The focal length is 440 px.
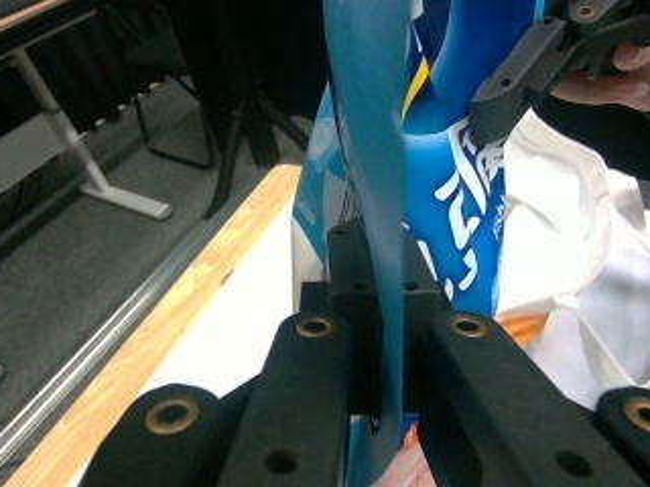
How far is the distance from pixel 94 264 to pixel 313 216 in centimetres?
161.5

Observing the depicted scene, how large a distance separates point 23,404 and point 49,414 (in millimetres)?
96

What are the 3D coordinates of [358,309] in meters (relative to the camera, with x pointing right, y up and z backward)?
(0.006, -0.012, -0.079)

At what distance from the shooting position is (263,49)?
156.3cm

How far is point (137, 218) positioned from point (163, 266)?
0.32m

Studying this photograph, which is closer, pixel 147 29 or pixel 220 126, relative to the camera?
pixel 220 126

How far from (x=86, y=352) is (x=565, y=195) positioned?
1323 mm

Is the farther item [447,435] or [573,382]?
[573,382]

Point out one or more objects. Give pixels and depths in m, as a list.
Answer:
- pouch (372,122): 0.061 m

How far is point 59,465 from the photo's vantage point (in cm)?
44.2

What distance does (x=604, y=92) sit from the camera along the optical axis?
214 millimetres

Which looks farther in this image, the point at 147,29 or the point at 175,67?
the point at 147,29

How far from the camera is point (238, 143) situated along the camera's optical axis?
1626mm

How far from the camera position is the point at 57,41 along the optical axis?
1942 mm

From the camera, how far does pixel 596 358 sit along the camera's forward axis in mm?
318

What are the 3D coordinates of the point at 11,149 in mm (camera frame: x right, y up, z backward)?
(-1071, 322, -1494)

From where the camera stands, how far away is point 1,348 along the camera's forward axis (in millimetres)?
1351

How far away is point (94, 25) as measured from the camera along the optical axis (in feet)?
6.74
